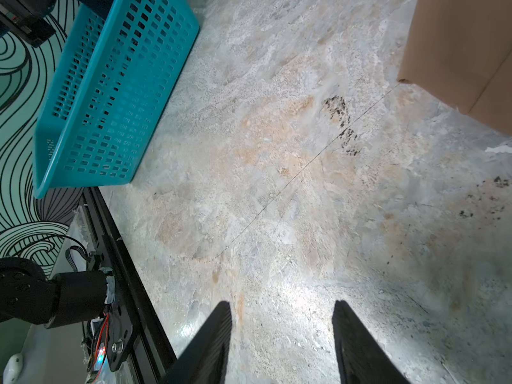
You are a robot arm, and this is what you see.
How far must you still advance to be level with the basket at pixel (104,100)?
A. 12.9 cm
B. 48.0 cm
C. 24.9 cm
C
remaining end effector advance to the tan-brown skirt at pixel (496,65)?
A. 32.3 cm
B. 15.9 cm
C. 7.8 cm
C
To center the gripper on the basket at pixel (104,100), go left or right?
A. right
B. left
B
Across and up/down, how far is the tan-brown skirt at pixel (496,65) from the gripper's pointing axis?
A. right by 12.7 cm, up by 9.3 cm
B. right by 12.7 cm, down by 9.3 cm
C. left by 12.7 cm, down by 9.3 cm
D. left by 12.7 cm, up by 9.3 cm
A
